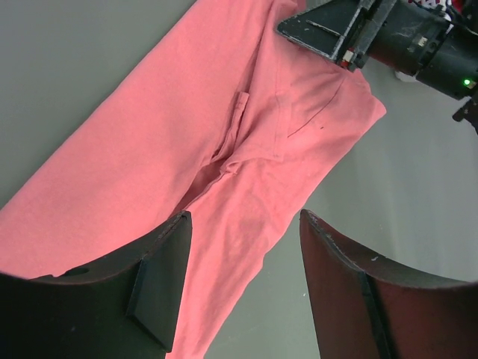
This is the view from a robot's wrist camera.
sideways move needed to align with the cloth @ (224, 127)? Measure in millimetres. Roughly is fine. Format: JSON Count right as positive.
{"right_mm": -23}
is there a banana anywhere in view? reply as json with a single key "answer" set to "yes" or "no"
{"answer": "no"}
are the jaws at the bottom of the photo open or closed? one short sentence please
the gripper is open.
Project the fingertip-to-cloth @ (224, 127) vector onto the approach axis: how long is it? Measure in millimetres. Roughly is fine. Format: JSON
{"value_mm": 167}
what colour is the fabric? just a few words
coral pink
